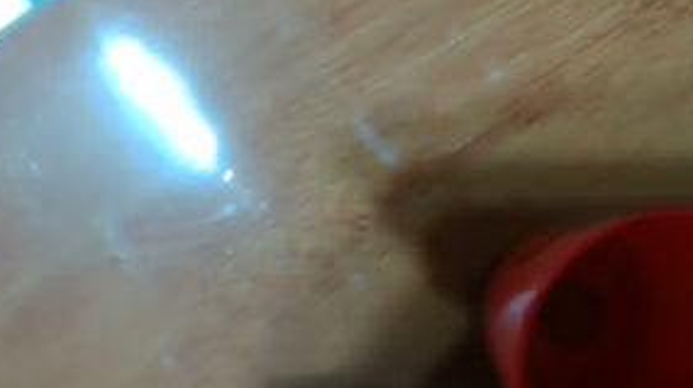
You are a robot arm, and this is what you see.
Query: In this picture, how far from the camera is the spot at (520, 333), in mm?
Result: It's about 250mm away.
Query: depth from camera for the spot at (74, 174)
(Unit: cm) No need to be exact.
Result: Roughly 33cm from the viewpoint.
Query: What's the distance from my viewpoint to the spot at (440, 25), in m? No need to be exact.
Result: Close to 0.34m.
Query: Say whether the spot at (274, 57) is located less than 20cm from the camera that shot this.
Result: nope
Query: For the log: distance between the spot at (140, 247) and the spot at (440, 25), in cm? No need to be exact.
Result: They're about 11cm apart.
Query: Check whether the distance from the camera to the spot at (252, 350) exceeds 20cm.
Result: yep
